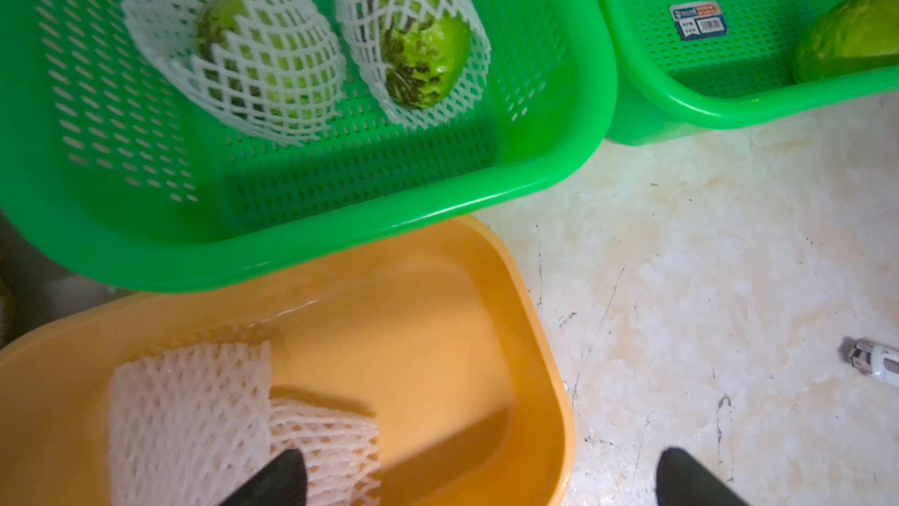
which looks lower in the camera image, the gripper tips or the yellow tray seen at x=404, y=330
the gripper tips
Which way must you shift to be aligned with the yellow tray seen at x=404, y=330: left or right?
left
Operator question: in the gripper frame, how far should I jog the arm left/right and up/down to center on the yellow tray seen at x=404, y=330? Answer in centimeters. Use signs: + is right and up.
(-4.9, -5.4)
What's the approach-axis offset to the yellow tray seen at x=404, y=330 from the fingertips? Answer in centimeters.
13.0
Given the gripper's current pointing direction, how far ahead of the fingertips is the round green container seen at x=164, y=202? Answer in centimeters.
11.9
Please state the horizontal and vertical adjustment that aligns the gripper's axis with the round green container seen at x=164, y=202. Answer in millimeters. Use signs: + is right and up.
(-164, 30)
